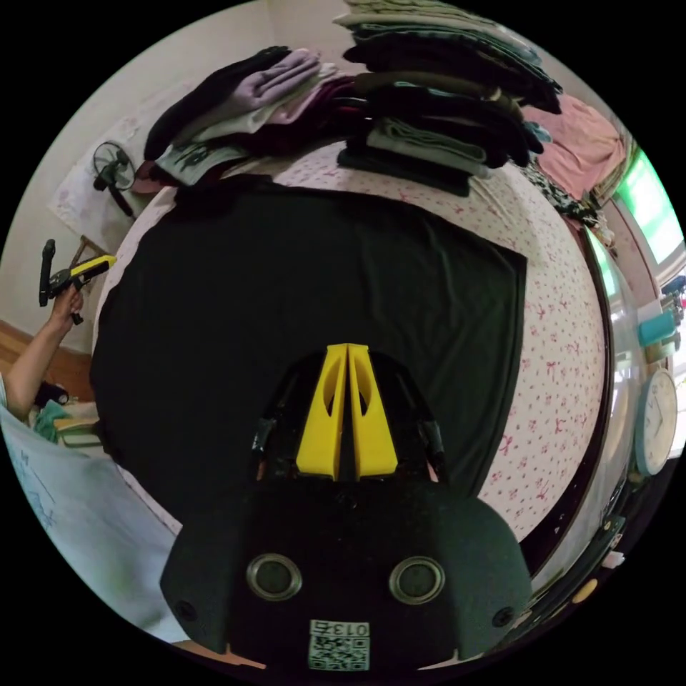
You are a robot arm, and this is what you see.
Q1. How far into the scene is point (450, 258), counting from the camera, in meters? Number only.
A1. 0.220

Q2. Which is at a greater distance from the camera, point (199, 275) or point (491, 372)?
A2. point (199, 275)

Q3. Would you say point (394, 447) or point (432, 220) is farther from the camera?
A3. point (432, 220)

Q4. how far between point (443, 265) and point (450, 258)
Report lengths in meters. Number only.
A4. 0.018

